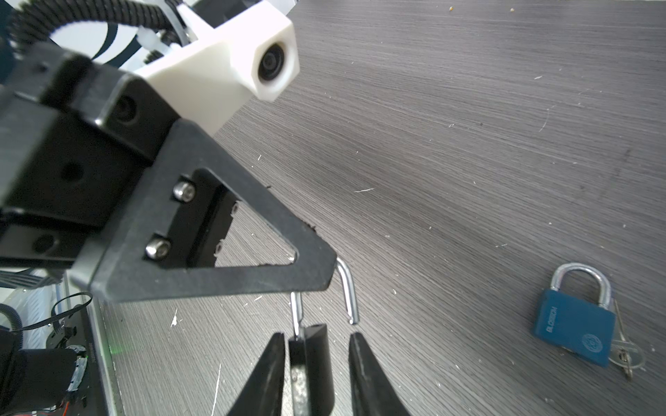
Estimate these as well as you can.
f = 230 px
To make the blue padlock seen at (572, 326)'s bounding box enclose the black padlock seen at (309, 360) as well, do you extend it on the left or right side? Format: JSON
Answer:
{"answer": "left"}
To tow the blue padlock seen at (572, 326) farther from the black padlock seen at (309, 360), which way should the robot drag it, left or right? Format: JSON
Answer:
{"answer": "right"}
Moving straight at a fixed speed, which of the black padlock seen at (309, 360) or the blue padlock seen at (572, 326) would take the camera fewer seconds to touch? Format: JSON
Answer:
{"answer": "the black padlock"}
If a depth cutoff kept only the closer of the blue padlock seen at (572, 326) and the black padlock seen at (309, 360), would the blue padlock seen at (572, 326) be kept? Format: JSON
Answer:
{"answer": "no"}
